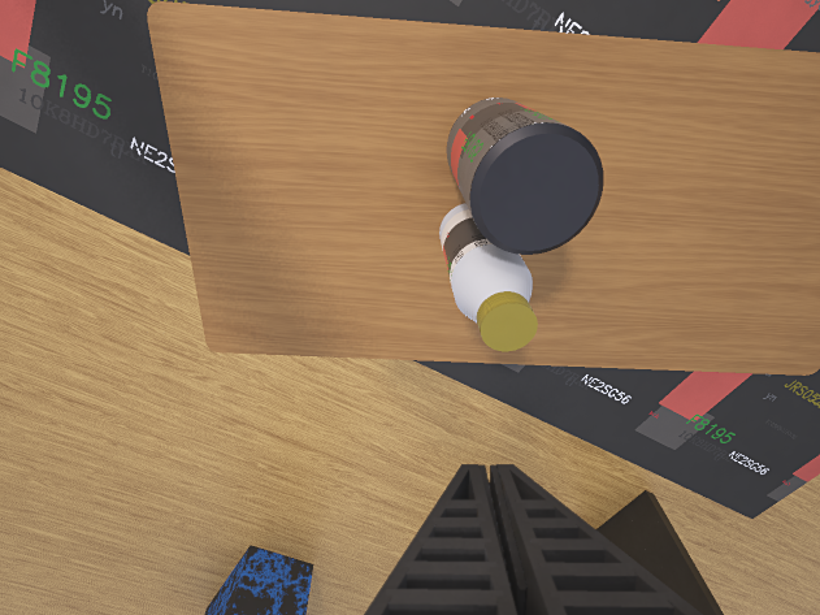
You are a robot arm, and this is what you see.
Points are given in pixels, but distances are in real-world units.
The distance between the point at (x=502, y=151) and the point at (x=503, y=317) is 82 mm.
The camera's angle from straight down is 30°.
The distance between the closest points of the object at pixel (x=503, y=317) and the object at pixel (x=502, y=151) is 9 mm.
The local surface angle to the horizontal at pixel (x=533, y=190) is 0°.
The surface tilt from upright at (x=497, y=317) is 89°.
